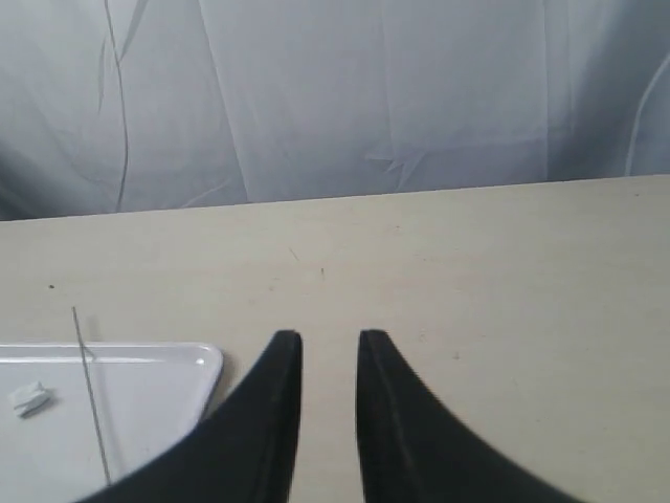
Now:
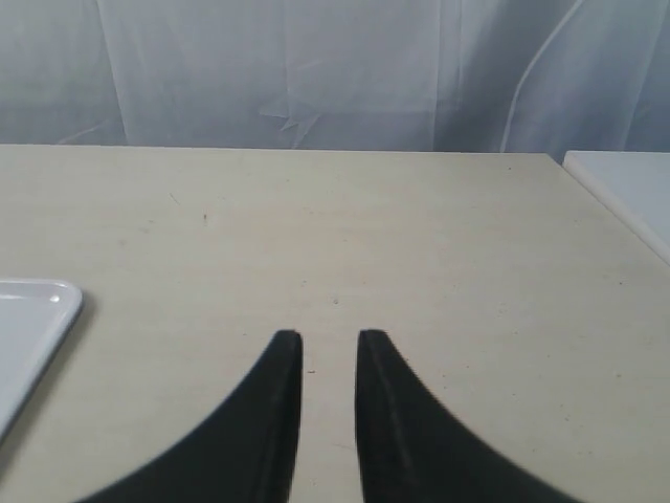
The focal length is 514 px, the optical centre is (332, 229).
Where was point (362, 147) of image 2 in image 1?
[471, 181]
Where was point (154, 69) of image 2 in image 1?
[268, 129]
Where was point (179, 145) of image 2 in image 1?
[293, 194]
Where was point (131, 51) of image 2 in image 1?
[247, 115]
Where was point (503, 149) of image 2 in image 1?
[627, 171]
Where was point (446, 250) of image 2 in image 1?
[572, 296]
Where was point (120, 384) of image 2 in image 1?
hidden
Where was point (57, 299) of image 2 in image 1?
[202, 361]
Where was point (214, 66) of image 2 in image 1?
[321, 120]
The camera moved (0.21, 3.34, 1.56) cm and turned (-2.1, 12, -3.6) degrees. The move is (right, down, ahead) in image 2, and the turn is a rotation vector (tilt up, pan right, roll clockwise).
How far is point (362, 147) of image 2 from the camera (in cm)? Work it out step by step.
Same point in image 1: (471, 181)
Lens distortion: small
With the camera's turn undone = (471, 181) rotated by (2.1, -12, 3.6) degrees = (364, 169)
Parallax in y = 169 - 147 = 22 px
Pixels from centre = 169 - 229 = -60 px
Depth = (focal length * move down - pixels from centre * move ahead) / parallax = (514 * 3.34 - (-60) * 1.56) / 22 = (1716.76 - (-93.6)) / 22 = 1810.36 / 22 = 82.3 cm
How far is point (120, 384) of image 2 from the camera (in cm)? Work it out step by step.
Same point in image 1: hidden, so can't triangulate
Depth ~ 34.3 cm
